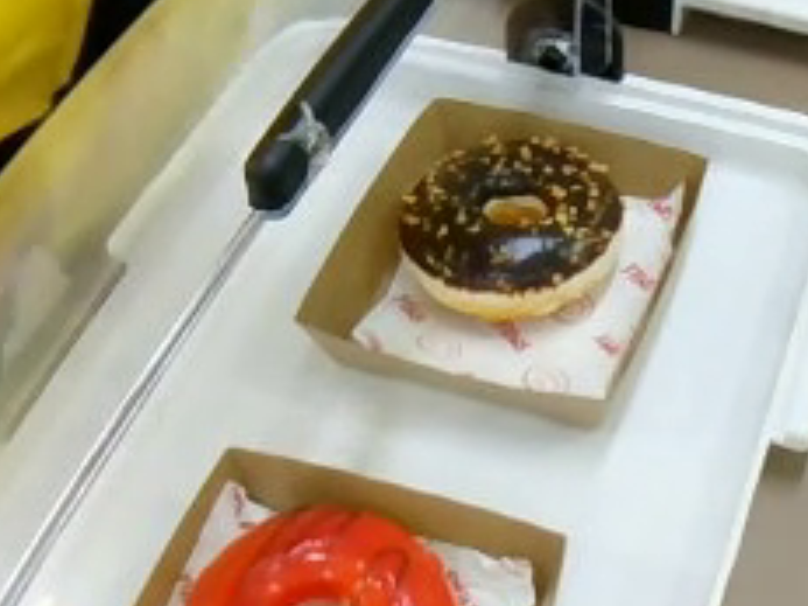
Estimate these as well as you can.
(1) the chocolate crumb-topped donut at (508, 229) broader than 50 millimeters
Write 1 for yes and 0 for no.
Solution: 1
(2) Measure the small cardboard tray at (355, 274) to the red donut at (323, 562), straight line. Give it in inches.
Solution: Around 6 inches
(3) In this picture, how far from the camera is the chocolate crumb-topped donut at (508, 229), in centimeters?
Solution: Around 52 centimeters
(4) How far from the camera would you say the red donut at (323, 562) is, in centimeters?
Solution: Around 41 centimeters
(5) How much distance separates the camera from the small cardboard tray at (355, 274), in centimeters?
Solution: Around 51 centimeters
